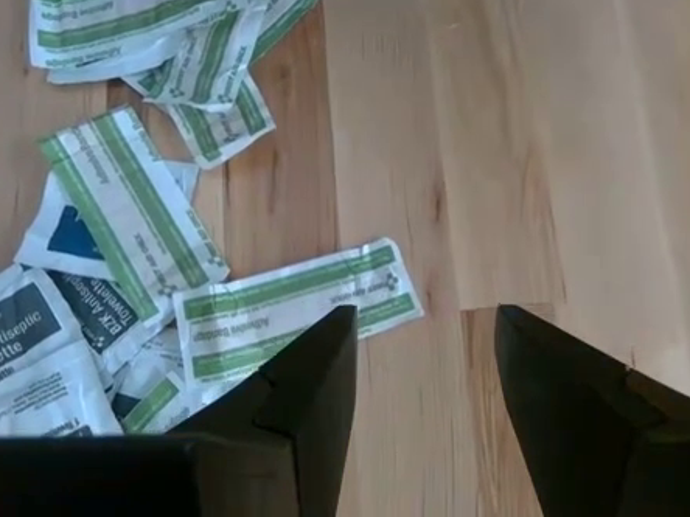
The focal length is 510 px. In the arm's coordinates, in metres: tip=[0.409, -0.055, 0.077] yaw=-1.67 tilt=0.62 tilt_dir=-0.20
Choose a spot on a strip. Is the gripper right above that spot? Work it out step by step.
Strip: pixel (294, 314)
Where the gripper would land: (397, 344)
Gap right in the image ≈ -0.038 m
Gap up in the image ≈ 0.010 m
Image right, in the arm's axes = (cos(yaw), sin(yaw)) = (cos(-1.67), sin(-1.67)) = (-0.099, -0.995)
Image up, in the arm's axes = (-sin(yaw), cos(yaw)) = (0.995, -0.099)
Move = gap right × image right + gap up × image up = -0.038 × (-0.099, -0.995) + 0.010 × (0.995, -0.099) = (0.014, 0.037) m
Target = tip + move = (0.409, -0.055) + (0.014, 0.037) = (0.423, -0.018) m
Length of the move = √(0.014² + 0.037²) = 0.040 m
Lined up (within 0.02 m)? 0.040 ≥ 0.02, so no
